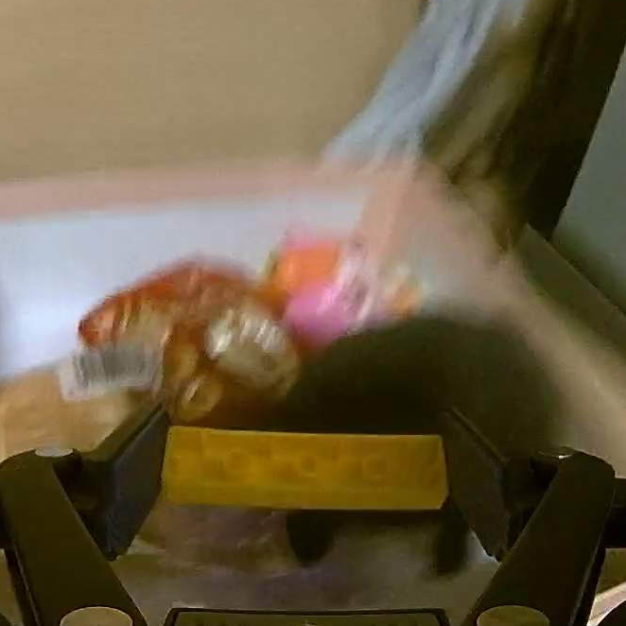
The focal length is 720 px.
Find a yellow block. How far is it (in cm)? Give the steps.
Pixel: (209, 466)
Endpoints: (303, 508), (306, 433)
Apparent size = sqrt((306 - 303)^2 + (508 - 433)^2) = 75 px
Real size ≈ 1.6 cm
Depth = focal length * real size / apparent size = 720 * 1.6 / 75 = 15.4 cm
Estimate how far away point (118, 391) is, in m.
0.216
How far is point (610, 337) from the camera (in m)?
0.307
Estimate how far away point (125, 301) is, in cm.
26.4
